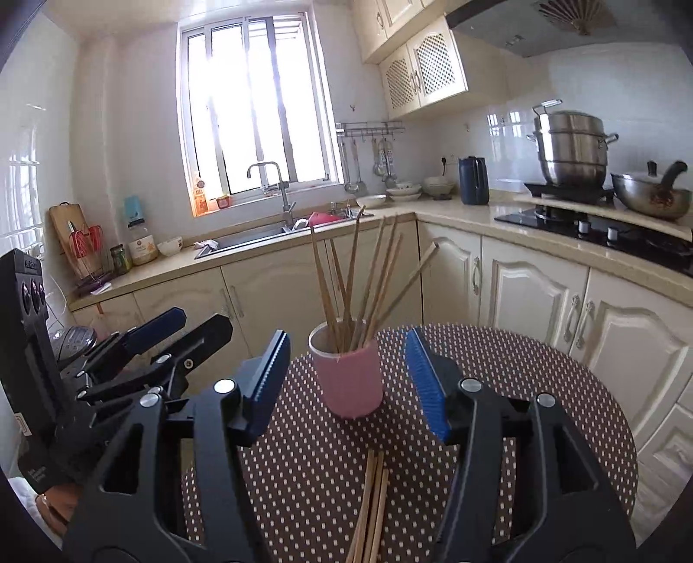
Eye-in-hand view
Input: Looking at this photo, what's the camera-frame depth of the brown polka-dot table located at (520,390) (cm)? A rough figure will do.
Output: 28 centimeters
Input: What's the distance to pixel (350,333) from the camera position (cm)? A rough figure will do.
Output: 33 centimeters
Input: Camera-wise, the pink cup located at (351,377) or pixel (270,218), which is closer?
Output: The pink cup located at (351,377)
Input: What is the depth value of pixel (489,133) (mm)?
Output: 1235 millimeters
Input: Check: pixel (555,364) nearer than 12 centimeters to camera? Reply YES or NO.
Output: NO
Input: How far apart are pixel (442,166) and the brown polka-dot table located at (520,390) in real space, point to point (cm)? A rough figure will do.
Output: 176 centimeters
